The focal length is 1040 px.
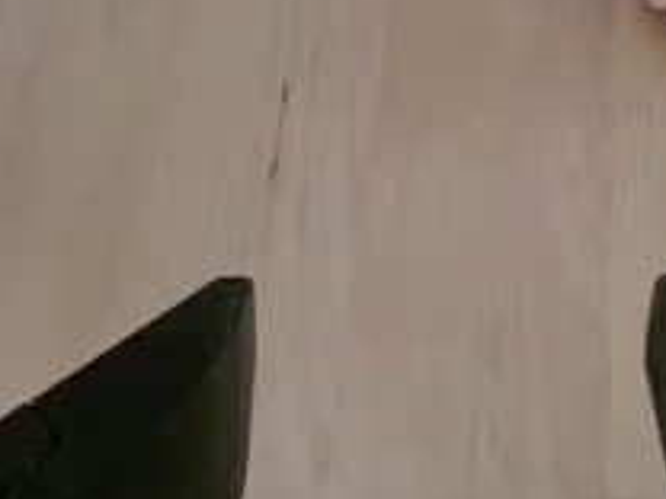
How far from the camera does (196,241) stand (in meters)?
0.201

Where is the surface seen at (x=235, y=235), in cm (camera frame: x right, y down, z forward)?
(-1.9, -0.3, 20.0)

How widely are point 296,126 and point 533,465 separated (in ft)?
0.265

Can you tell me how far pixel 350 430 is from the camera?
180mm

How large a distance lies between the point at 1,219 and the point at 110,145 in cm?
2.6

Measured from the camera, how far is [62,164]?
0.214 metres

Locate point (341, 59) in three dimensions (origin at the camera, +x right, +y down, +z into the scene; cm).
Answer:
(0.2, -4.0, 21.4)

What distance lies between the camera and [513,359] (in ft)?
0.593

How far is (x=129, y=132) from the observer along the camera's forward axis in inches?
8.45

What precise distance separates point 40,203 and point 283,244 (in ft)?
0.170

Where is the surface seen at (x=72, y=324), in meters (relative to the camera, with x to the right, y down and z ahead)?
(-0.049, 0.014, 0.197)

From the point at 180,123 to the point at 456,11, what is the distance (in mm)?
62

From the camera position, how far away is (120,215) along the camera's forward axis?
0.206 m

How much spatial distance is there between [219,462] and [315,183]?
0.403 feet

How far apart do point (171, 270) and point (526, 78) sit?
79 millimetres

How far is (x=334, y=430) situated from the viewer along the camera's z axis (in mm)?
181

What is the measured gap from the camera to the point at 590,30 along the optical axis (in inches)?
8.15

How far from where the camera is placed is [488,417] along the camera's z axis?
6.97 inches
